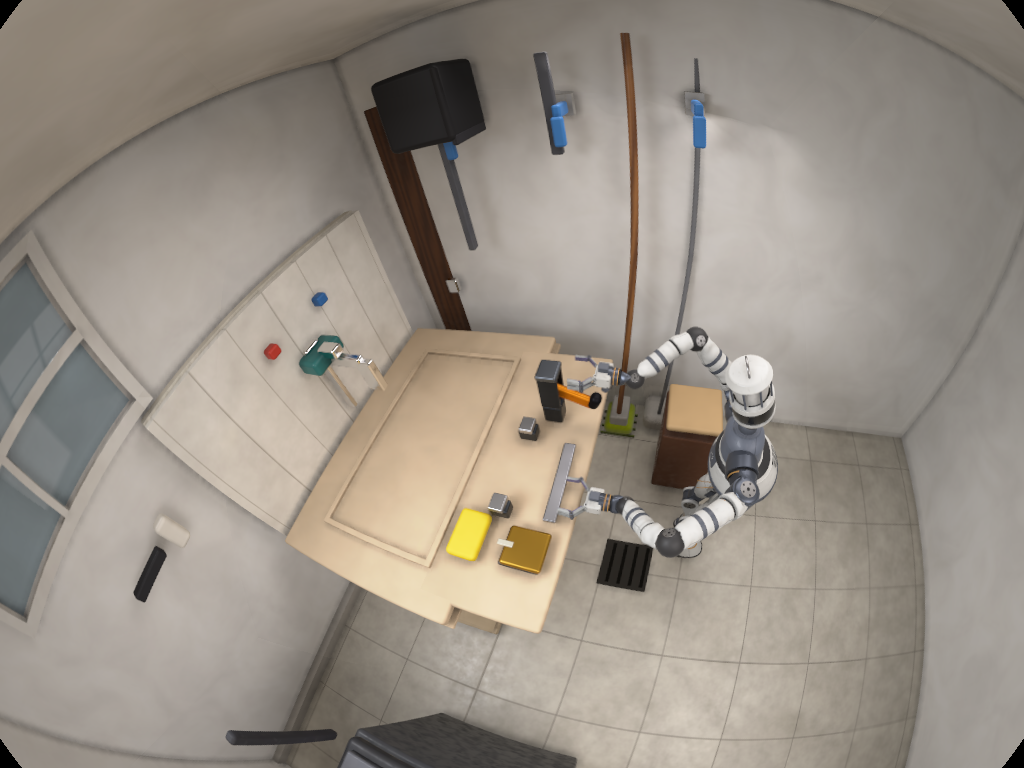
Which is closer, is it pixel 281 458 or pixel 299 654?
pixel 281 458

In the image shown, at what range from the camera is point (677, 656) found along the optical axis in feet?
4.83

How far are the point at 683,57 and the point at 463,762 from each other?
2811 mm

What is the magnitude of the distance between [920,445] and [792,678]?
6.197 ft

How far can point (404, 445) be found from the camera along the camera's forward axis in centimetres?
164.8

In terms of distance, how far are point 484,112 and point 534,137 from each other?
268mm

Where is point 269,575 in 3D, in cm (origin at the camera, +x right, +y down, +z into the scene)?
(-122.4, 96.7, 144.7)

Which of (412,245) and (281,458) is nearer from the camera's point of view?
(281,458)

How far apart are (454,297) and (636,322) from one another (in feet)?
3.85

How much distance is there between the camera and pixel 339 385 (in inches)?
66.36

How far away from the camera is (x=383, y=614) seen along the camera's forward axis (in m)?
1.93

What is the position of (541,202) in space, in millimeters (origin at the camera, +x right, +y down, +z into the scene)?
(147, -906, 1722)

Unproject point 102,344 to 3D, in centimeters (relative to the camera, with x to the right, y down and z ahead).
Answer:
(-132.1, -12.7, 68.3)

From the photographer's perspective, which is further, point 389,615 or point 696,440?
point 389,615

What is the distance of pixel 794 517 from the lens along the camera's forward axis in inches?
69.98

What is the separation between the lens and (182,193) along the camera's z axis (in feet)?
2.90

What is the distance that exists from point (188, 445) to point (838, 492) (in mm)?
3481

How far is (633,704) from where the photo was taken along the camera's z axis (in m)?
1.35

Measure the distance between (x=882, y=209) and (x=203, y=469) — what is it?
3.10 m

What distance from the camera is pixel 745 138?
1120 mm

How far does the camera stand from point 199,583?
1064 millimetres
